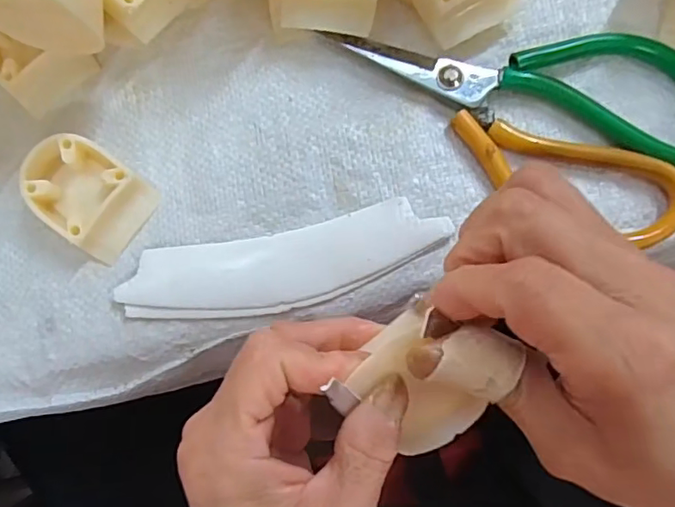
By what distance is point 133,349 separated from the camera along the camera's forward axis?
26.8 centimetres

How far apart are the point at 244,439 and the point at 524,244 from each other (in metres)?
0.099

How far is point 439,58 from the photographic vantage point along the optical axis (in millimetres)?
280

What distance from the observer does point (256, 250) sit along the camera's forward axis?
267 mm

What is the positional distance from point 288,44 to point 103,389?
0.664 feet

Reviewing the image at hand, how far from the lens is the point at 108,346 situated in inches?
10.51

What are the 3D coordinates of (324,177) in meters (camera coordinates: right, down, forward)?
(-0.008, -0.038, 0.280)

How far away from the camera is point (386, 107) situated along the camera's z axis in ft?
0.937

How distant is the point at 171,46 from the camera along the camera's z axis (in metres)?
0.293

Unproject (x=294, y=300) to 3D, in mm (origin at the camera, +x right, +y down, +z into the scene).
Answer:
(-22, 23, 268)

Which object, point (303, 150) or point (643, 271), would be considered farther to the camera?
point (303, 150)

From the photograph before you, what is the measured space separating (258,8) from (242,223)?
0.115 meters

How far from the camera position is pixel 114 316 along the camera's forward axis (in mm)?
267

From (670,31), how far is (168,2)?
0.246 meters

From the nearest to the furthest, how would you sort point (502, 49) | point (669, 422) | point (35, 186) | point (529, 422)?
point (669, 422)
point (529, 422)
point (35, 186)
point (502, 49)

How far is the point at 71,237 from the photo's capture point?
256 millimetres

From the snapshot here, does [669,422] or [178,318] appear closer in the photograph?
[669,422]

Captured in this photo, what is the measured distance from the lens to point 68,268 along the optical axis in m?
0.272

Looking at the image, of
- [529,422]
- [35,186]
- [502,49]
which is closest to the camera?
[529,422]

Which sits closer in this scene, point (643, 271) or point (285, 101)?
point (643, 271)

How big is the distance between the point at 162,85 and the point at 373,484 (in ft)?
0.736

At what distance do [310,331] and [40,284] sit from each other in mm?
160

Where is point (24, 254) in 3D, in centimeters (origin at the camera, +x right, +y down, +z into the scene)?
(-16.3, 0.0, 27.4)
